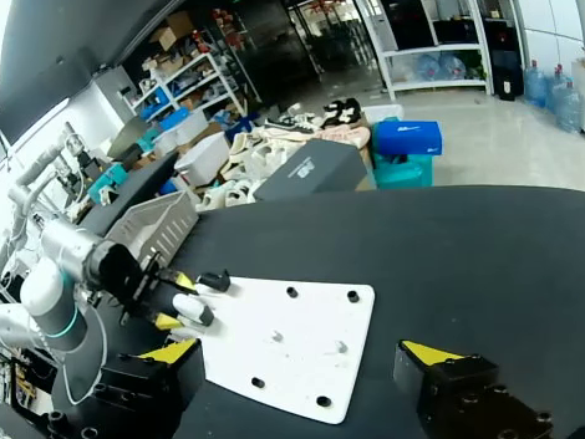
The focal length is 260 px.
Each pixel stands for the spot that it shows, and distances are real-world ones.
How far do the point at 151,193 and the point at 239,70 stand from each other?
2764mm

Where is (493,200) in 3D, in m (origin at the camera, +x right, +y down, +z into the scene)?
(0.285, -0.035, 0.295)

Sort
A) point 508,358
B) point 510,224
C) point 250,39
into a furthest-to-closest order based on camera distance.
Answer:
point 250,39 → point 510,224 → point 508,358

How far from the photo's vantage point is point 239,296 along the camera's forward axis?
0.359 m

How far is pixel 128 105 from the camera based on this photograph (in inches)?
160.73

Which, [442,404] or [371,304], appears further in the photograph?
[371,304]

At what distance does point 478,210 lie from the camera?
296 mm

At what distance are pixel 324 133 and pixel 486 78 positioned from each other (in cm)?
236.8

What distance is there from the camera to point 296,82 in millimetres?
4339

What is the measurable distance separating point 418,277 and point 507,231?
0.141m

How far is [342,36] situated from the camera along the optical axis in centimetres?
339.2

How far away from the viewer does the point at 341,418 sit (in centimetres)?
18.9

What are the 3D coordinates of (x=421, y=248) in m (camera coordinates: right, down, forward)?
(0.160, 0.033, 0.298)

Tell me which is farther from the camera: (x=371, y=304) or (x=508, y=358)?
(x=371, y=304)

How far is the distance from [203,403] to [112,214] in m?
1.340

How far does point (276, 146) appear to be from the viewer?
110.4 cm

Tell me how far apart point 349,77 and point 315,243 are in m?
4.178

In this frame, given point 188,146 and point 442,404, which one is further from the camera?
point 188,146

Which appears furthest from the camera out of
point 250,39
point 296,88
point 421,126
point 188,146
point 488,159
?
point 296,88

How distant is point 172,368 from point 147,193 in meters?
1.501

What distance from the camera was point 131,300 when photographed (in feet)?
1.081

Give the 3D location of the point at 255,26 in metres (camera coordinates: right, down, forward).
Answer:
(-0.644, -3.334, 3.584)

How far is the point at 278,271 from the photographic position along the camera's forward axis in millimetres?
374
